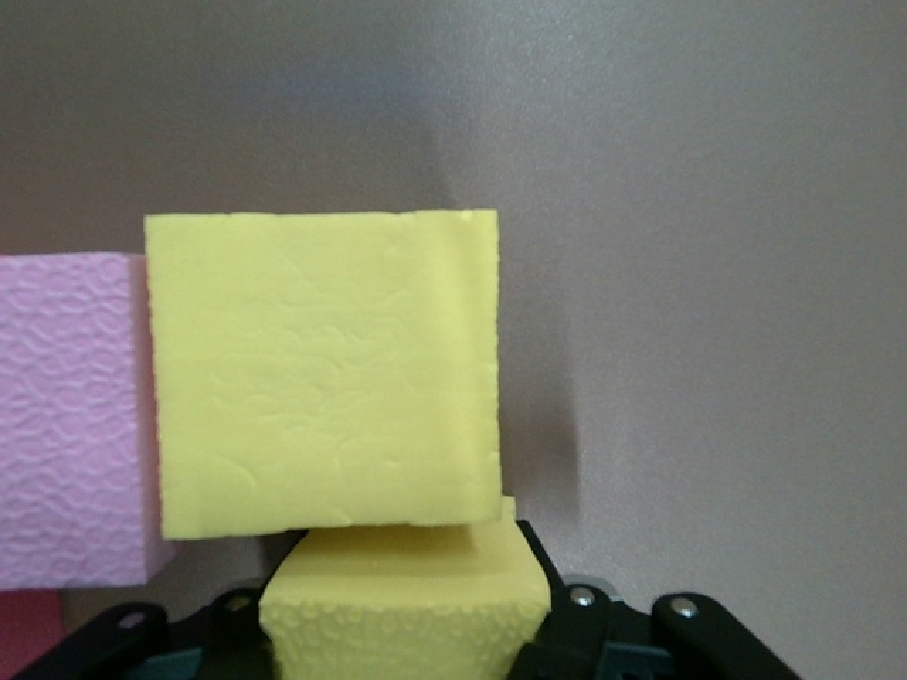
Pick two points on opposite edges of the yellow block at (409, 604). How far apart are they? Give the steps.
Actual span ≈ 5.3 cm
Opposite edges: (264, 628), (545, 582)
Apparent span = √((545 - 264)² + (628 - 582)²) = 285 px
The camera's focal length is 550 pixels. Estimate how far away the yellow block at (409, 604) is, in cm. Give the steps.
Depth = focal length × actual span / apparent span = 550 × 5.3 / 285 = 10.2 cm
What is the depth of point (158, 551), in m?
0.100
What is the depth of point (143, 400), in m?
0.098
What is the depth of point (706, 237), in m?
0.166
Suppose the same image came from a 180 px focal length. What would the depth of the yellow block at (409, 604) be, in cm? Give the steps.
Depth = focal length × actual span / apparent span = 180 × 5.3 / 285 = 3.3 cm
